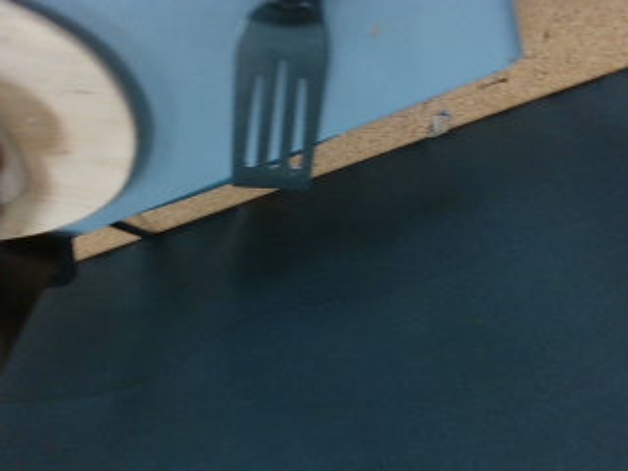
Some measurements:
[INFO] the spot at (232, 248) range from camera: 547 mm
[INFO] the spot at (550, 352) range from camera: 336 mm
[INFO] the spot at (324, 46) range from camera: 270 mm
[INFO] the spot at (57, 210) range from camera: 294 mm
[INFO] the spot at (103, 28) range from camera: 264 mm
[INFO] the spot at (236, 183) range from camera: 312 mm
